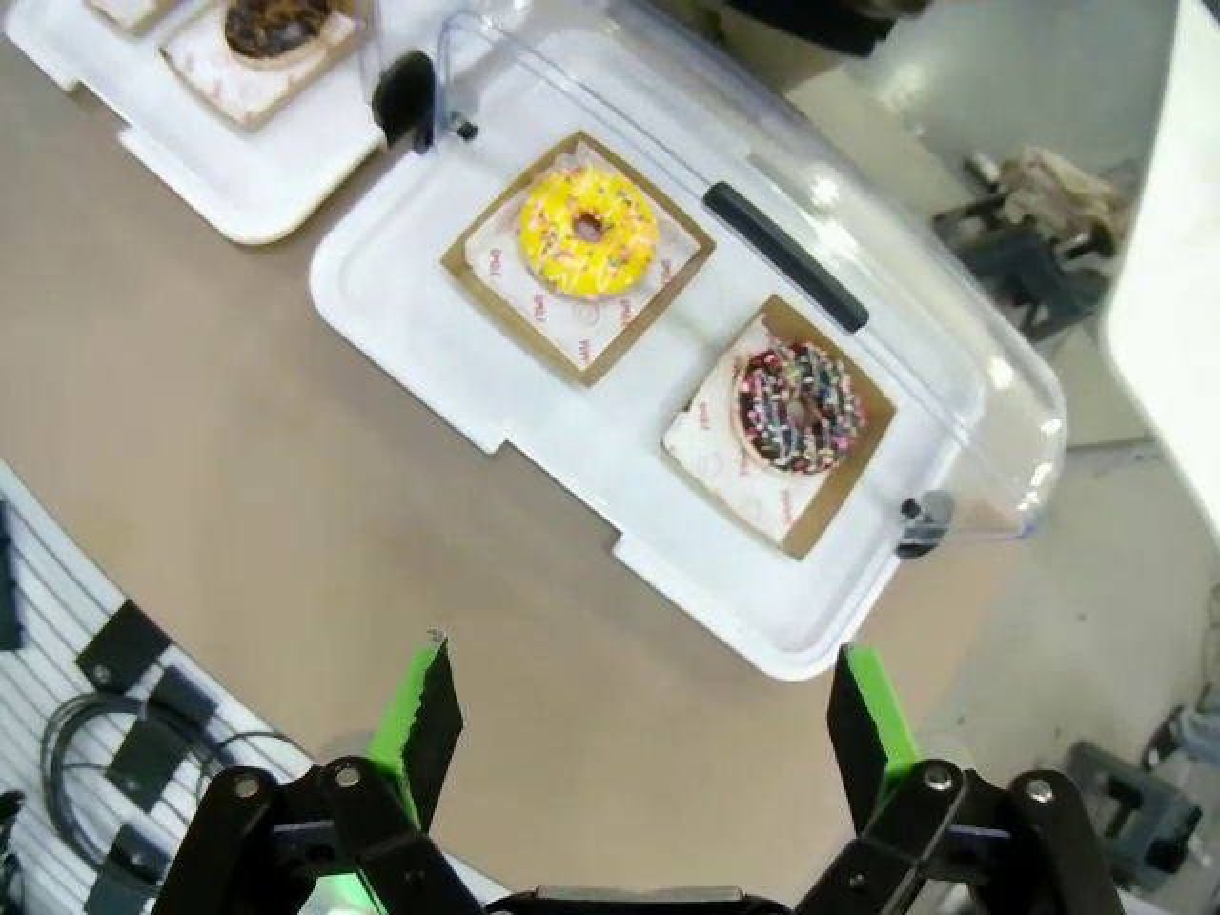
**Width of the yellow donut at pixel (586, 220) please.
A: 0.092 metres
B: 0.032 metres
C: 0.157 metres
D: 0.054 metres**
A

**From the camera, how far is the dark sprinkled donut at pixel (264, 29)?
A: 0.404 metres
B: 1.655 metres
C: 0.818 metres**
A

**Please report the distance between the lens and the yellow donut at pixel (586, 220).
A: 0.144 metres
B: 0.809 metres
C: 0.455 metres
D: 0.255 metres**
C

